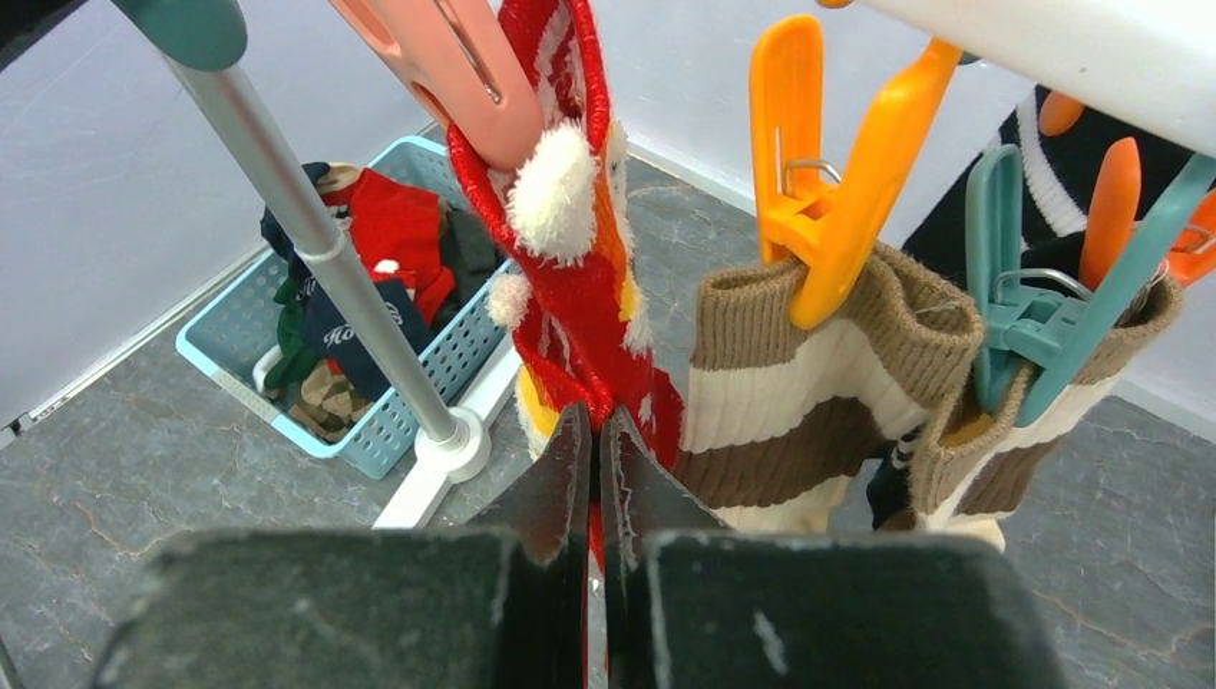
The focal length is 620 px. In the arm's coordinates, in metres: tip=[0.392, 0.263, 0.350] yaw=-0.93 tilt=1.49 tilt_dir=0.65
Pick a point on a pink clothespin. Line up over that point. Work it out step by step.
Pink clothespin: at (436, 39)
Going straight down, the gripper lands at: (598, 416)
Gap right in the picture ≈ -0.015 m
Gap up in the picture ≈ 0.020 m
Picture right, in the arm's axes = (cos(yaw), sin(yaw)) = (cos(-0.93), sin(-0.93)) = (0.598, -0.802)
Picture up, in the arm's axes = (-sin(yaw), cos(yaw)) = (0.802, 0.598)
Move = gap right * picture right + gap up * picture up = -0.015 * (0.598, -0.802) + 0.020 * (0.802, 0.598) = (0.007, 0.024) m
Target = tip + move = (0.392, 0.263) + (0.007, 0.024) = (0.399, 0.287) m
Distance to move = sqrt(0.007^2 + 0.024^2) = 0.025 m
Lined up before moving (within 0.02 m)? 0.025 >= 0.02, so no
